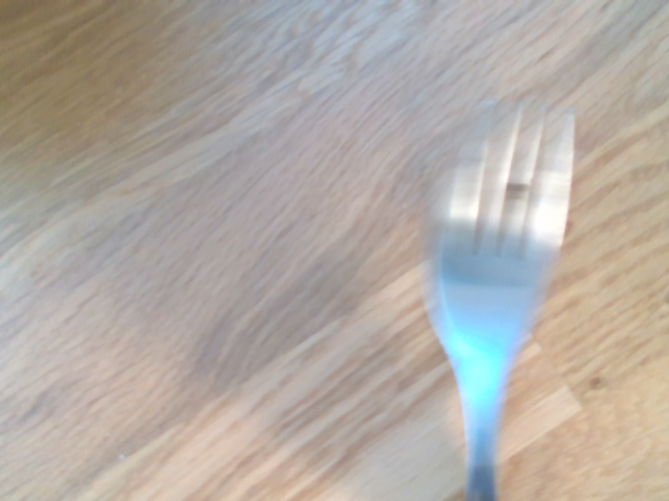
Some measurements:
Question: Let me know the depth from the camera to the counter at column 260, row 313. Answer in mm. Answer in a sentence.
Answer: The camera is separated from the counter at column 260, row 313 by 150 millimetres.

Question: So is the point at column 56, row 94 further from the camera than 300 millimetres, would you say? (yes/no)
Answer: no

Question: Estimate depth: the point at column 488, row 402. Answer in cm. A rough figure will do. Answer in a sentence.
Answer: The range from the camera to the point at column 488, row 402 is 15 centimetres.

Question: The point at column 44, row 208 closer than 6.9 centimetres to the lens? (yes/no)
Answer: no

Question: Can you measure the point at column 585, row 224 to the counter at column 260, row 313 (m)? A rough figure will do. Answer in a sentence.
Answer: The distance from the point at column 585, row 224 to the counter at column 260, row 313 is 0.08 metres.

